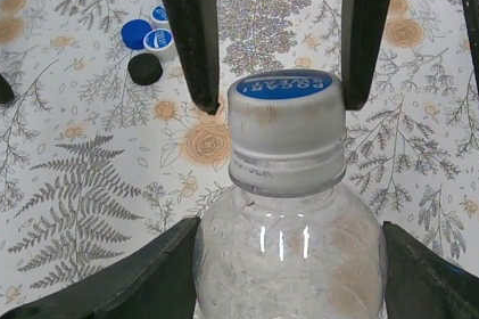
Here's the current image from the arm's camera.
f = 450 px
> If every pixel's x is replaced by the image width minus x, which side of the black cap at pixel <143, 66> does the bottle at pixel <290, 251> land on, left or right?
left
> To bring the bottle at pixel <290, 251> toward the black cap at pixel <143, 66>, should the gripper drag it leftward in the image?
yes
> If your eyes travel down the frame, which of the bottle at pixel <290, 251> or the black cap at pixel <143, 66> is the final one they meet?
the bottle
